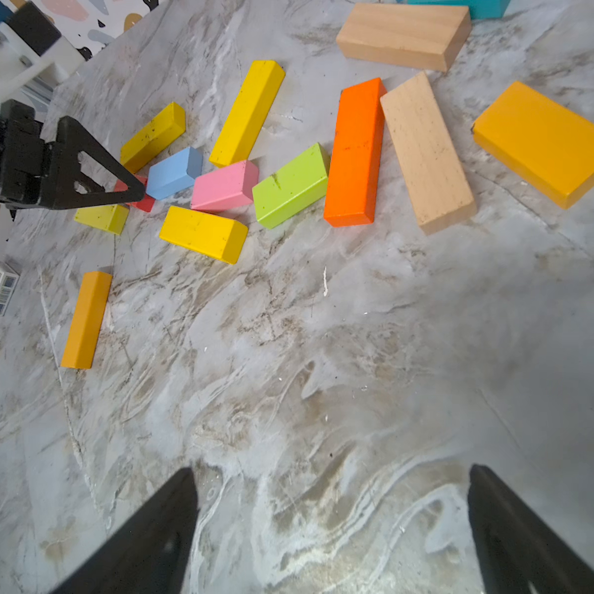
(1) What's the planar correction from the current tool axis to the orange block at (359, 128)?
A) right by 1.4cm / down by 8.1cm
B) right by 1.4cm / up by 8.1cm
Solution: B
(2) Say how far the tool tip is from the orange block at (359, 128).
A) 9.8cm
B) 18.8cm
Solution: B
